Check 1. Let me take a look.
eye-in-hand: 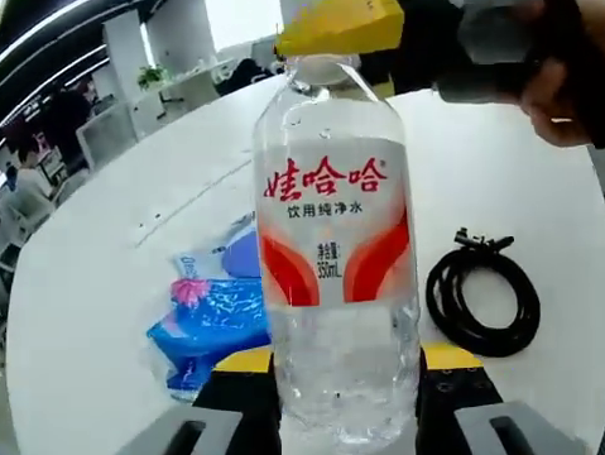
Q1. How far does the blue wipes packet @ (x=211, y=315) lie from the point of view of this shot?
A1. 7.9 inches

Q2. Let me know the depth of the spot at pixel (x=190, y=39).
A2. 145.4 inches

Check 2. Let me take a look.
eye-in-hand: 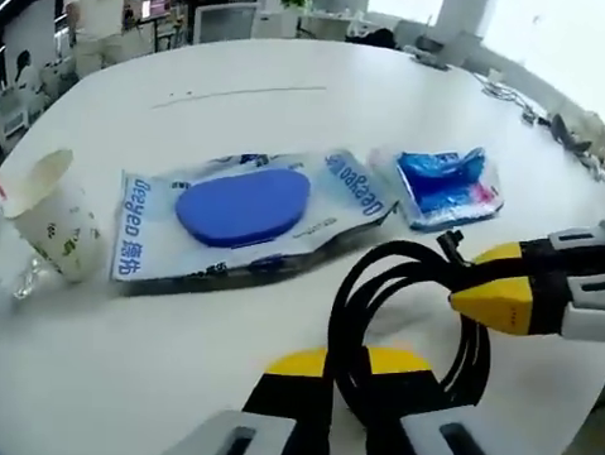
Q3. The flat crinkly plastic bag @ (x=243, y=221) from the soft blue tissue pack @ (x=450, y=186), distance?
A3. 7.9 inches

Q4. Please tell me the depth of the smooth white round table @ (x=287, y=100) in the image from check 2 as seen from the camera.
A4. 14.7 inches

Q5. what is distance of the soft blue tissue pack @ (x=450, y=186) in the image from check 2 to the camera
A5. 9.4 inches

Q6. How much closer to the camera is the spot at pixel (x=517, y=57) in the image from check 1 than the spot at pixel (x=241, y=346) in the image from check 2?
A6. 2.4 inches

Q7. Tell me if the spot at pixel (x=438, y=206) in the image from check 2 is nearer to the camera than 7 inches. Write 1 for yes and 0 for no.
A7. 0

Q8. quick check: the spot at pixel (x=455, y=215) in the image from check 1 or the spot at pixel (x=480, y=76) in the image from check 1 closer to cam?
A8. the spot at pixel (x=480, y=76) in the image from check 1

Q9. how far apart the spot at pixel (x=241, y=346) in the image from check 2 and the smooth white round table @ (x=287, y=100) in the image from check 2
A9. 13.7 inches

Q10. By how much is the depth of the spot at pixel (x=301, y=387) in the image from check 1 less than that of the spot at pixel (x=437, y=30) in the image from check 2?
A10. 79.1 inches

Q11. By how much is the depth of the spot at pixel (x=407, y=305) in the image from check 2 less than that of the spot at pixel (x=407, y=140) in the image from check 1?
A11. 9.6 inches

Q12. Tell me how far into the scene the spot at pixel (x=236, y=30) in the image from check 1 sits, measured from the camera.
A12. 119.0 inches

